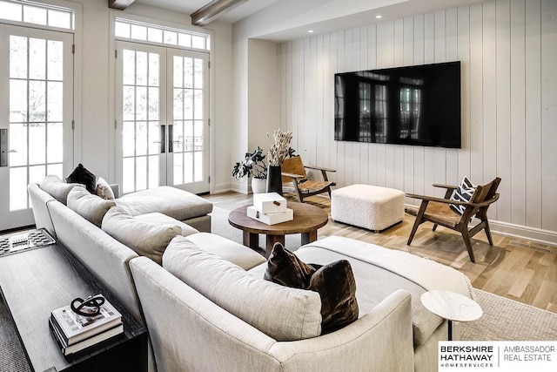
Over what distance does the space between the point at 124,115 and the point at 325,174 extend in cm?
291

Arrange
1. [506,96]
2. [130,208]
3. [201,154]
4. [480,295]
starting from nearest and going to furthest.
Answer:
[480,295]
[130,208]
[506,96]
[201,154]

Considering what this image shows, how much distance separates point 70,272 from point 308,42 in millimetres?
5070

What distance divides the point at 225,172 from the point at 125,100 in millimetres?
2036

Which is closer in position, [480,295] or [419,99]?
[480,295]

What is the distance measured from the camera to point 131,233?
1.81 m

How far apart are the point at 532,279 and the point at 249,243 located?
2368mm

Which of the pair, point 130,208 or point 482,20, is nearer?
point 130,208

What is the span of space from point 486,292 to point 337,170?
10.7 feet

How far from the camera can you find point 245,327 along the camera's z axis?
1103mm

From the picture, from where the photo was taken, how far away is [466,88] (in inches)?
173

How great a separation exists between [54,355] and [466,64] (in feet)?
15.2

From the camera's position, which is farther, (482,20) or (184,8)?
(184,8)

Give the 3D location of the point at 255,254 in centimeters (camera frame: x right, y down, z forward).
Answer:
(-15, 43, 242)

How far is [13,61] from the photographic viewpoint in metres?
4.23

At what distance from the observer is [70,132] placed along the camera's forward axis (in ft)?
15.5

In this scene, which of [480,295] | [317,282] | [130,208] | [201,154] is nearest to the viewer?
[317,282]

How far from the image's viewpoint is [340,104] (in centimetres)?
566

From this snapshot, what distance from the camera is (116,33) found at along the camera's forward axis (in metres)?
5.07

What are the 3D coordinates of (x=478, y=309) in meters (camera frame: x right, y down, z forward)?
(0.75, 0.47, 1.45)

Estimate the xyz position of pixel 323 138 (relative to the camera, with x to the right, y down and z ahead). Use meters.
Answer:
(0.70, -0.75, 6.01)

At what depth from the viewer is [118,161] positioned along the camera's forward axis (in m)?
5.23

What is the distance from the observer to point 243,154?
252 inches
